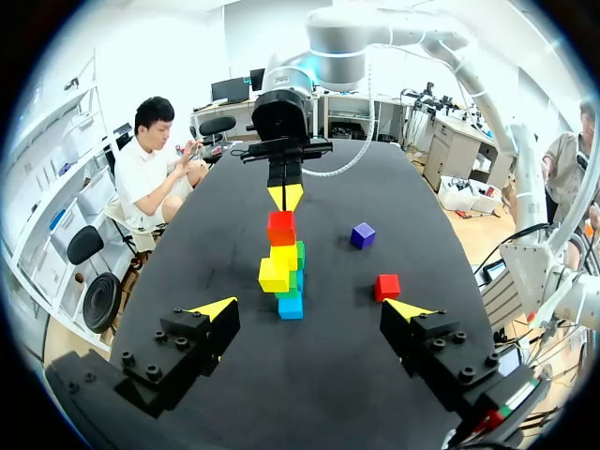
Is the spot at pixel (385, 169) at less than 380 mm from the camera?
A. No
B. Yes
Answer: A.
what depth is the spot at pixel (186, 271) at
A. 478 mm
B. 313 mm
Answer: B.
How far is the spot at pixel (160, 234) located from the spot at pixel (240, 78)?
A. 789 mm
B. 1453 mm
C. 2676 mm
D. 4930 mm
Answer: C.
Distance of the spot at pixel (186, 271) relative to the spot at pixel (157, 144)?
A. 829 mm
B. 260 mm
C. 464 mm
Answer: A.
